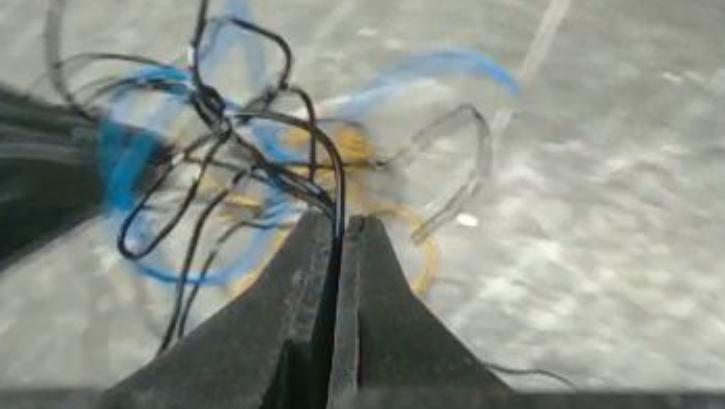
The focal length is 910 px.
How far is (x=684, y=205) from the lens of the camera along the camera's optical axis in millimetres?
412

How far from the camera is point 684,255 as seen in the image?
408 millimetres

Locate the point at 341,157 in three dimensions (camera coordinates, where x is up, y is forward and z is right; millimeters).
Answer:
(26, 496, -11)

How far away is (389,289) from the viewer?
10.7cm

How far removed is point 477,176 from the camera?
0.465 m

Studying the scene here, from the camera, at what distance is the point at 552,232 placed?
0.440m

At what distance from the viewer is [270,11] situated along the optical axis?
55.3 cm

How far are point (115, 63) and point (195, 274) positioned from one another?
16.7cm

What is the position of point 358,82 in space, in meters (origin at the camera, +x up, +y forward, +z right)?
(0.070, 0.511, -0.002)

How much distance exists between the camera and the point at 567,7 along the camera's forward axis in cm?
45.7

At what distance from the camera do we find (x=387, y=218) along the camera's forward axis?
48.6cm

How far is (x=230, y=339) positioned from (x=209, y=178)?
0.459 meters

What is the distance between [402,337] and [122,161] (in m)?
0.196

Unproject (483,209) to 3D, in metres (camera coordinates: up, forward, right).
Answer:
(-0.002, 0.459, 0.061)

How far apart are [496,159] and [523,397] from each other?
0.434 m

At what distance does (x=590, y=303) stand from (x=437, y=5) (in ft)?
0.597

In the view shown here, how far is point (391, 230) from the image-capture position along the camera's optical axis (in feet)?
1.587
